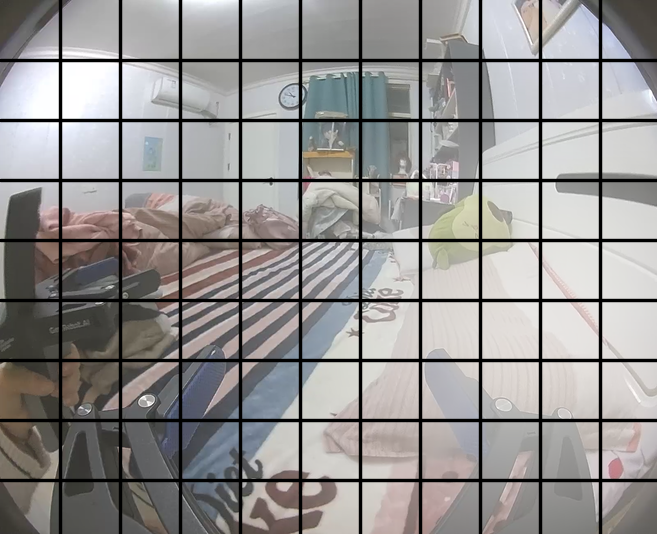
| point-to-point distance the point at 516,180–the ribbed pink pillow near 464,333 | 78.5 cm. |
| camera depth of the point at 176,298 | 66.4 cm. |
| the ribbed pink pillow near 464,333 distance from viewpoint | 33.7 cm. |
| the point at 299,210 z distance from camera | 199.0 cm. |
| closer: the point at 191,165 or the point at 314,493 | The point at 314,493. |
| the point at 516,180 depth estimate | 70.5 cm. |
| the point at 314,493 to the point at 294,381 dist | 20.1 cm. |
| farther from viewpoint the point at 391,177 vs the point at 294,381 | The point at 391,177. |
